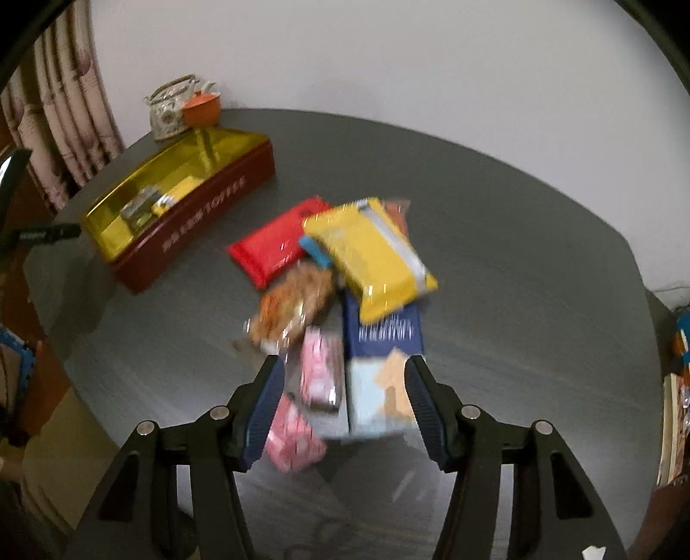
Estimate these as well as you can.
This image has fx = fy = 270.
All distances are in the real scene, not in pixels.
Prompt: Length of the straight line joining pixel column 206, row 270 and pixel column 372, row 236?
Response: 0.153 metres

Prompt: Is pixel column 413, row 143 in excess of 0.92 metres from the lens? Return a boolean.
Response: False

Prompt: If I'm looking through this camera, how far away is pixel column 193, row 436?
Response: 0.061 metres

Prompt: How much is the distance from pixel column 443, row 400 to pixel column 462, row 157?
Response: 0.413 metres

Prompt: How far into the scene is pixel column 441, row 409, counting from the camera?
Response: 0.077 metres

Prompt: Compute the norm of the vector from pixel column 441, row 409 to pixel column 413, row 143.
Response: 0.412 metres

Prompt: From the camera's point of view, which is nearer: pixel column 443, row 400 or pixel column 372, row 236?
Response: Pixel column 443, row 400

Prompt: Okay, pixel column 462, row 157 versus pixel column 206, row 270: which one's closer to the camera?
Response: Pixel column 206, row 270

